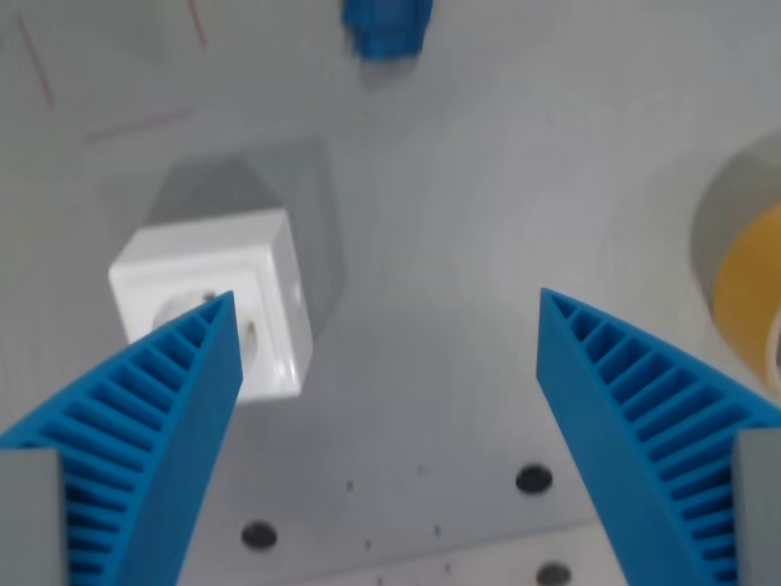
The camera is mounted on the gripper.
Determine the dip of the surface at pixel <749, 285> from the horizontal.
84 deg
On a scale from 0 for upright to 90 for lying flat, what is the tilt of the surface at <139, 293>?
87 deg
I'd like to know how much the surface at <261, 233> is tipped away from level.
89 deg
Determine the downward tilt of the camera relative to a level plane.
68 deg
